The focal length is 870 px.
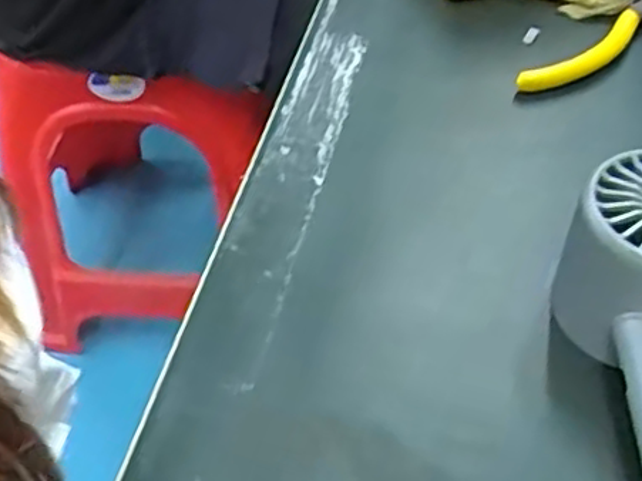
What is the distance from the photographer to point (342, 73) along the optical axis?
1.322 ft

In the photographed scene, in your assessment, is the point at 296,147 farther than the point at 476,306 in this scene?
Yes

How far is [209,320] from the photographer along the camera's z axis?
30.1cm

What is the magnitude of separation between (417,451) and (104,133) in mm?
1287

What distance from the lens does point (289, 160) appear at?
0.361 metres

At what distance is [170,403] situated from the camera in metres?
0.279

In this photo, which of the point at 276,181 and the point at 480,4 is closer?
the point at 276,181

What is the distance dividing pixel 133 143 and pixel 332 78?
44.00 inches

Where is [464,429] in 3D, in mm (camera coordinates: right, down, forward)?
(45, 59, 272)

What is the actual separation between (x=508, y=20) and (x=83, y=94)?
0.645m

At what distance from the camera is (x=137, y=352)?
1.203m

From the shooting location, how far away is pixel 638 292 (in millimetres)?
264

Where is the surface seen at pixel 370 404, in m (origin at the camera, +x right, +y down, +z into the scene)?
(0.016, 0.053, 0.281)

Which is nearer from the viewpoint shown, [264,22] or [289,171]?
[289,171]

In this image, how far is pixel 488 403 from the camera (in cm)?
28.0

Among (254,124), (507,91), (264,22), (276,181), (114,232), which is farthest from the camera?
(114,232)

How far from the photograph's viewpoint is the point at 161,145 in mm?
1441

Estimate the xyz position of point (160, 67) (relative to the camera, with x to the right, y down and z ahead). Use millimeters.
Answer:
(-162, -175, 884)

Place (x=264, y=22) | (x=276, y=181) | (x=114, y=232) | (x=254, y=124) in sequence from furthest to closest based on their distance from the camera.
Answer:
(x=114, y=232) → (x=254, y=124) → (x=264, y=22) → (x=276, y=181)

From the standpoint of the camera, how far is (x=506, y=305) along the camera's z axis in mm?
314

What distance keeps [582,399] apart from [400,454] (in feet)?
0.215

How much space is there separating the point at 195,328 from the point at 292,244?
5.1 centimetres

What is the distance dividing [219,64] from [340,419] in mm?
634
